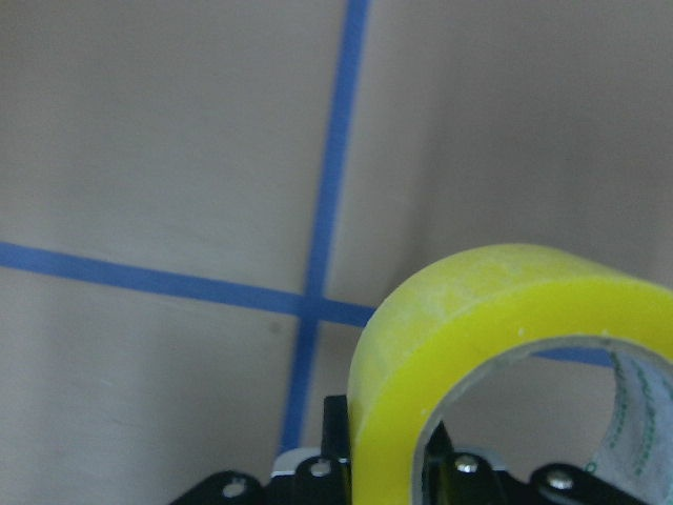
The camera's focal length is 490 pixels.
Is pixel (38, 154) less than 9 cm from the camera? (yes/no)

no

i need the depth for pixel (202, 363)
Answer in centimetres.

approximately 20.6 cm

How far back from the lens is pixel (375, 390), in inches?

approximately 4.7 in

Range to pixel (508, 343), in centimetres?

approximately 11.1 cm

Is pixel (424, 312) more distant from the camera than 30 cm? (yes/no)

no

